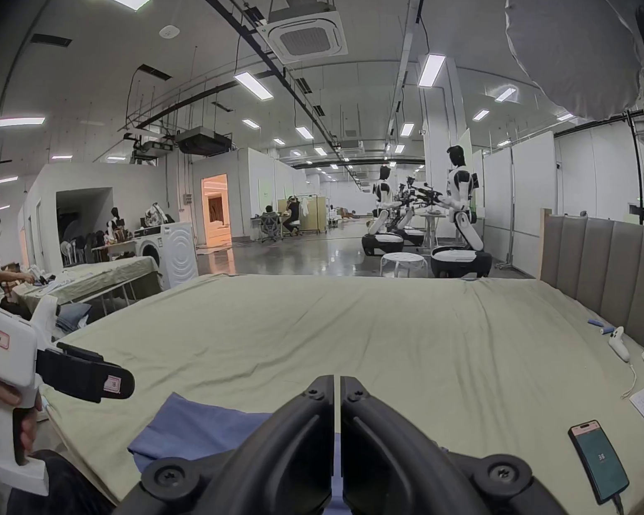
Prompt: How far from the camera would you say the surface at [165, 249] is? Don't use digits.
Response: two hundred thirty-seven centimetres

Prompt: How far from the camera would you say the surface at [187, 264] is? Don't use digits.
Response: two hundred seventy-six centimetres

Prompt: How far from the camera would you say the surface at [369, 305] is? Don't use digits.
Response: seventy-eight centimetres

Prompt: How far from the camera would you say the surface at [361, 378] is? Don't use digits.
Response: forty-one centimetres

Prompt: How far from the camera would you say the surface at [181, 184] is? Don't use digits.
Response: six hundred ninety centimetres

